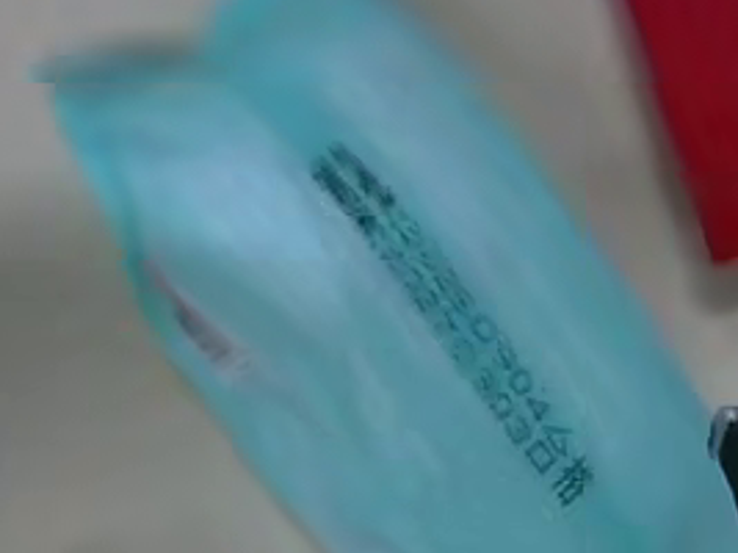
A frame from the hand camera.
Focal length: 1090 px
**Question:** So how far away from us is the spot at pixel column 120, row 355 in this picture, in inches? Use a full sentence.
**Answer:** The camera is separated from the spot at pixel column 120, row 355 by 5.8 in.

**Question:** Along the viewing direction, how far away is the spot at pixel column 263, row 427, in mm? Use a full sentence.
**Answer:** The depth of the spot at pixel column 263, row 427 is 145 mm.

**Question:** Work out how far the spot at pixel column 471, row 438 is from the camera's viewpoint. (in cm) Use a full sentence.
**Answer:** The z-distance from the camera to the spot at pixel column 471, row 438 is 14.6 cm.

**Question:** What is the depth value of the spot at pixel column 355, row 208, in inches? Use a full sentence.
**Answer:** The range from the camera to the spot at pixel column 355, row 208 is 5.8 in.

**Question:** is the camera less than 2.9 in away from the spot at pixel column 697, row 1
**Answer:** no

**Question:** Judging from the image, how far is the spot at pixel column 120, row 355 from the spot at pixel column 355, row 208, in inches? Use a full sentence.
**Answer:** From the spot at pixel column 120, row 355 to the spot at pixel column 355, row 208 it is 1.5 in.

